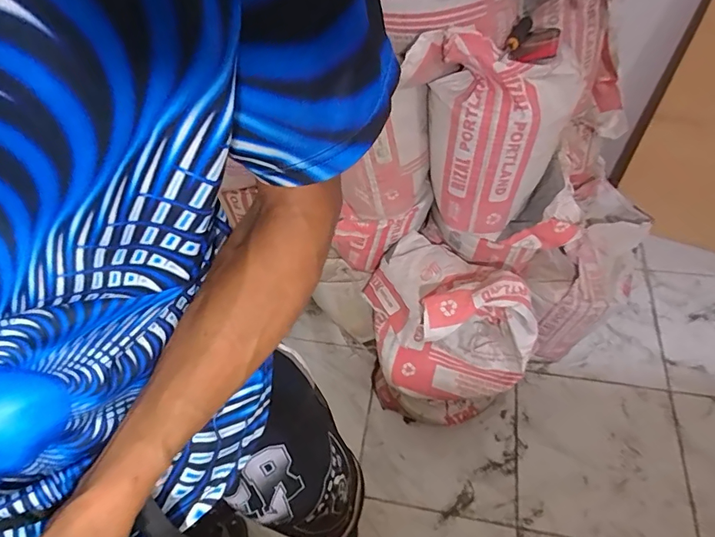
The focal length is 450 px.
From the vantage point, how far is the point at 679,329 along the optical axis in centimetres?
125.3

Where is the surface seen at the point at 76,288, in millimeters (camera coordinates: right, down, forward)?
(-143, 10, 227)

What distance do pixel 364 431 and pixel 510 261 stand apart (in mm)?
591

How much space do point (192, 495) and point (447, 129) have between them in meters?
0.68

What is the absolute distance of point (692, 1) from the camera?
3.043 ft

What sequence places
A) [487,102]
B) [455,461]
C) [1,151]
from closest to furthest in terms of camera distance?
[1,151]
[487,102]
[455,461]

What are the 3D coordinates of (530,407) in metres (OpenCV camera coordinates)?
(0.458, 0.366, 1.182)

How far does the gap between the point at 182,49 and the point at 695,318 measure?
1529mm

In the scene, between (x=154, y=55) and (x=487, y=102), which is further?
(x=487, y=102)

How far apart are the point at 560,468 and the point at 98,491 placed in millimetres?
1117

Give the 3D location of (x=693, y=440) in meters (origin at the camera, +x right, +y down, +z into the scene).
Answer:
(0.834, 0.426, 1.111)

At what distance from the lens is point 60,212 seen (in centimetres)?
20.5

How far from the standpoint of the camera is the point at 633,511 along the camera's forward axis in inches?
40.58

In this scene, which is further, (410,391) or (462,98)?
(410,391)

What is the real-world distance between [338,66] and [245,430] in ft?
0.96

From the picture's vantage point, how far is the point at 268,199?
31.2 centimetres

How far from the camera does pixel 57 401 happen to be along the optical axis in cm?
25.9

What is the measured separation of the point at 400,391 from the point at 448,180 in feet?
1.63

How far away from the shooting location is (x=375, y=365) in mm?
1284

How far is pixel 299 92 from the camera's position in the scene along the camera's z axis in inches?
9.49

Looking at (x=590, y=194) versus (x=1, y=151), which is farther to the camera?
(x=590, y=194)

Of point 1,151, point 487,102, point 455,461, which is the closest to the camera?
point 1,151

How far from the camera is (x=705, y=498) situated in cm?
102.9
